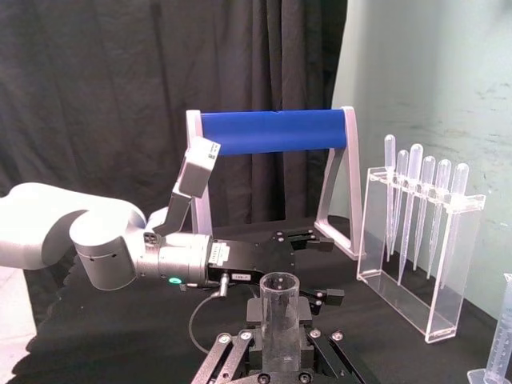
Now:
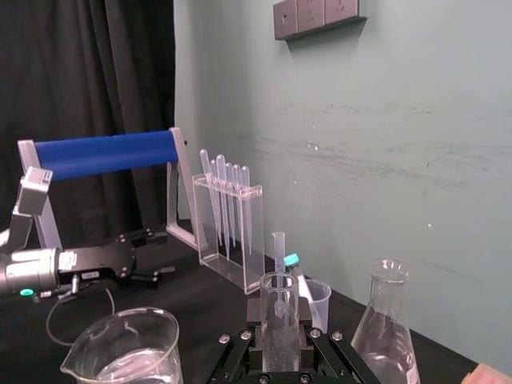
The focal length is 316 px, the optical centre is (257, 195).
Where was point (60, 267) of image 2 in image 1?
[211, 260]
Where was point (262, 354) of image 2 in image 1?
moved
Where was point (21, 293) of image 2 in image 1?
[170, 280]
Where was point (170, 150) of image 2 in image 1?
[338, 132]
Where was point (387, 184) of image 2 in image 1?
out of view
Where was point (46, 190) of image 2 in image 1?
[211, 167]
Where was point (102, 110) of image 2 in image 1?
[262, 87]
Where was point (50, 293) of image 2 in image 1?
[196, 284]
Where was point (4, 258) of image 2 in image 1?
[159, 239]
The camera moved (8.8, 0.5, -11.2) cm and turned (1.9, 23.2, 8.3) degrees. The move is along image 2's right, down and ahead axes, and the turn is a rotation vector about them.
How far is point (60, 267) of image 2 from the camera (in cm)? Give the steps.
In image 1: (211, 260)
Lens distortion: small
Without the rotation = (211, 260) rotated by (-1.9, -23.2, -8.3) degrees = (76, 299)
Disparity in y = 299 - 267 = 32 px
Pixels from centre = 299 - 195 = 104 px
Depth = (focal length * move down - pixels from centre * move ahead) / disparity = (316 * 0.5 - 104 * (-11.2)) / 32 = (158 - (-1164.8)) / 32 = 1322.8 / 32 = 41.3 cm
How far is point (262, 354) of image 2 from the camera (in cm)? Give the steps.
In image 1: it moved, so can't triangulate
Depth: about 14.4 cm
